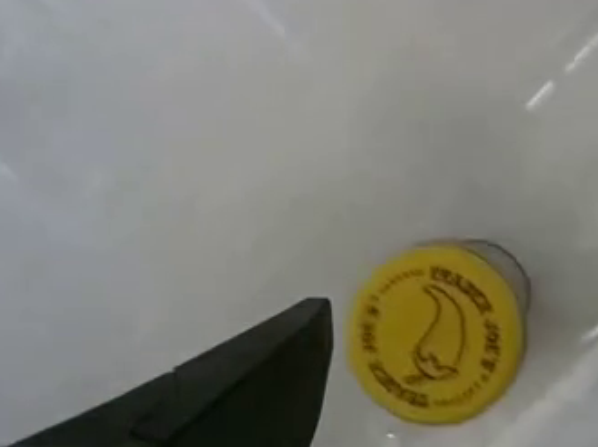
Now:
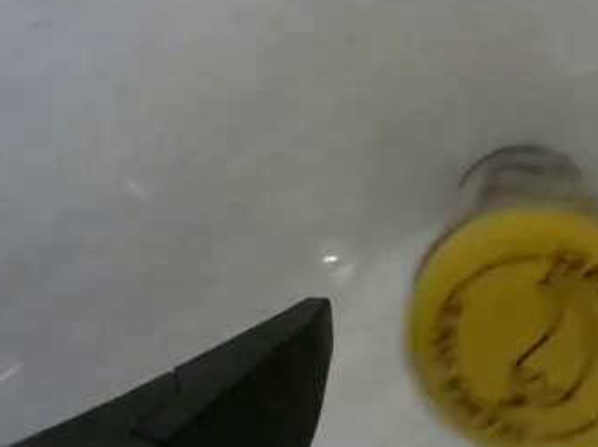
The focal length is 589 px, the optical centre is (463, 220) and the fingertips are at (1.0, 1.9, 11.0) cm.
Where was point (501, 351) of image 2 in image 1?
[403, 341]
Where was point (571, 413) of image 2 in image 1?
[456, 382]
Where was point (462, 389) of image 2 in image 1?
[382, 370]
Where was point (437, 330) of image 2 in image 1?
[362, 326]
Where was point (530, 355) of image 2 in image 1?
[423, 342]
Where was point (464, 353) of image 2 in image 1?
[381, 344]
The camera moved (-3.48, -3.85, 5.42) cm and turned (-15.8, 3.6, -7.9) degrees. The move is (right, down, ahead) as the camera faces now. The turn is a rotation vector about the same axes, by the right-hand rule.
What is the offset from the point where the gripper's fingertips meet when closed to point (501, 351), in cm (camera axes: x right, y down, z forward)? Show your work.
Same point in image 1: (403, 341)
Lens distortion: small
Without the rotation = (403, 341) rotated by (15.8, -3.6, 7.9) degrees = (362, 166)
Shift in y = 166 - 351 = -185 px
Pixels from centre = 166 - 220 = -54 px
Depth = (focal length * move down - pixels from centre * move ahead) / shift = (589 * (-3.85) - (-54) * 5.42) / (-185) = (-2267.65 - (-292.68)) / (-185) = -1974.97 / (-185) = 10.7 cm
Right of the camera = (x - centre x) * depth / focal length = (501 - 463) * 10.7 / 589 = 0.7 cm
Down from the camera = (y - centre y) * depth / focal length = (351 - 220) * 10.7 / 589 = 2.4 cm
Offset = (right, down, depth) - fingertips = (0.7, 2.4, 10.7) - (1.0, 1.9, 11.0) = (-0.3, 0.5, -0.3) cm
Between the fingers? yes
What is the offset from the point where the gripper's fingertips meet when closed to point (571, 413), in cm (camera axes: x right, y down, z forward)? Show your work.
Same point in image 1: (456, 382)
Lens distortion: small
Without the rotation = (456, 382) rotated by (15.8, -3.6, 7.9) degrees = (409, 211)
Shift in y = 211 - 413 = -202 px
Pixels from centre = 211 - 220 = -9 px
Depth = (focal length * move down - pixels from centre * move ahead) / shift = (589 * (-3.85) - (-9) * 5.42) / (-202) = (-2267.65 - (-48.78)) / (-202) = -2218.87 / (-202) = 11.0 cm
Right of the camera = (x - centre x) * depth / focal length = (571 - 463) * 11.0 / 589 = 2.0 cm
Down from the camera = (y - centre y) * depth / focal length = (413 - 220) * 11.0 / 589 = 3.6 cm
Offset = (right, down, depth) - fingertips = (2.0, 3.6, 11.0) - (1.0, 1.9, 11.0) = (1.0, 1.7, 0.0) cm
Between the fingers? maybe
